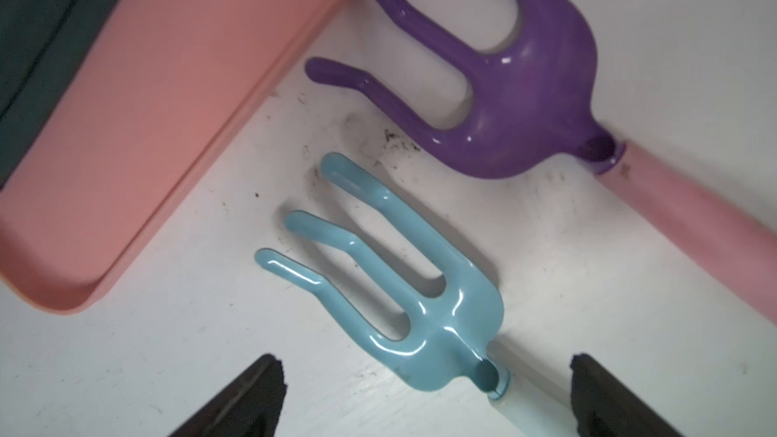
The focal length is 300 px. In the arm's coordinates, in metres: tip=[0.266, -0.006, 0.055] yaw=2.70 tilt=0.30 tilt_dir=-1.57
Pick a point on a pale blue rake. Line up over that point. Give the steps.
Pale blue rake: pixel (437, 318)
Going straight down, the gripper lands at: (435, 298)
Offset right in the picture ~ 0.001 m
Offset up in the picture ~ -0.009 m
Picture right, in the arm's axes = (cos(yaw), sin(yaw)) = (cos(2.70), sin(2.70)) = (-0.904, 0.427)
Picture up, in the arm's axes = (-sin(yaw), cos(yaw)) = (-0.427, -0.904)
Move = offset right * picture right + offset up * picture up = 0.001 * (-0.904, 0.427) + (-0.009) * (-0.427, -0.904) = (0.003, 0.009) m
New position = tip + move = (0.266, -0.006) + (0.003, 0.009) = (0.269, 0.003) m
Distance to move = sqrt(0.003**2 + 0.009**2) = 0.009 m
Lined up to begin with (within 0.02 m)? 0.009 < 0.02, so yes
